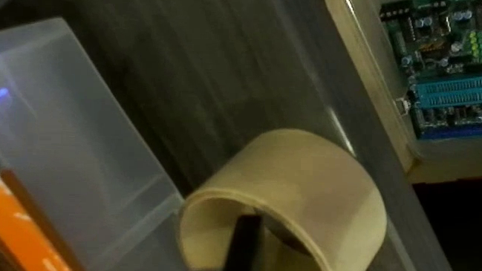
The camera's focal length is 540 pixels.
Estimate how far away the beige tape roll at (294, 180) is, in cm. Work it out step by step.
Actual span ≈ 6.0 cm
Edges: (210, 179), (369, 262)
Span in pixels = √((369 - 210)² + (262 - 179)²) = 179 px
Depth = focal length × actual span / span in pixels = 540 × 6.0 / 179 = 18.1 cm
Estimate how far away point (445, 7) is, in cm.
41.6
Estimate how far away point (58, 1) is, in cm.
21.9
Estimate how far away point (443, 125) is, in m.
0.480
